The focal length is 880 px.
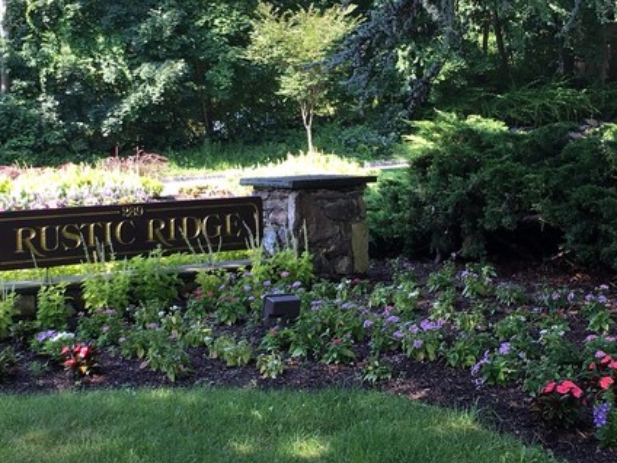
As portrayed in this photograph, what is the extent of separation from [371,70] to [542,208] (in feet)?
7.67

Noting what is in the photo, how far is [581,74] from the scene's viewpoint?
943 inches

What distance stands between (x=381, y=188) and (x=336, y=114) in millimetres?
14834

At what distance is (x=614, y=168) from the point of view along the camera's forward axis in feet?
18.5

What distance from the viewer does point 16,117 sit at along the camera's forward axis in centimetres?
2109

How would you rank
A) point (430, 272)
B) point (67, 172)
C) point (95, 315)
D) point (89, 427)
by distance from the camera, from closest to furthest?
point (89, 427), point (95, 315), point (430, 272), point (67, 172)

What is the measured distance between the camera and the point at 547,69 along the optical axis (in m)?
23.2

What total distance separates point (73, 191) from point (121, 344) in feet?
26.5

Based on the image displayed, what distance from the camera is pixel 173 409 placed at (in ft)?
12.6

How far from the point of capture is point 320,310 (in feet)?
16.0

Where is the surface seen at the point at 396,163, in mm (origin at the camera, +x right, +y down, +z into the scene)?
(1721, -1329, 17253)

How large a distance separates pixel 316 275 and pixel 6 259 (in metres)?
2.12

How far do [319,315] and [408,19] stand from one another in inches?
71.5

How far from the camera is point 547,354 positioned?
3.96 meters

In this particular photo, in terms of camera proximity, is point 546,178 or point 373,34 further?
point 546,178

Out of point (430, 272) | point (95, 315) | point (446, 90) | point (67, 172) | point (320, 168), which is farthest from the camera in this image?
point (446, 90)

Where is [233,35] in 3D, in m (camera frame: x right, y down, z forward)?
(-1.89, -4.94, 22.17)

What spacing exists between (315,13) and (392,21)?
16995 millimetres

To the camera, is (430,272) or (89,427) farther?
(430,272)

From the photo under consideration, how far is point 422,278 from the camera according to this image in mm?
6148

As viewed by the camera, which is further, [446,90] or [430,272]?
[446,90]

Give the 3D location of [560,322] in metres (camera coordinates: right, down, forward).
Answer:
(1.30, 0.47, 4.55)

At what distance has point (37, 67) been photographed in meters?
21.5
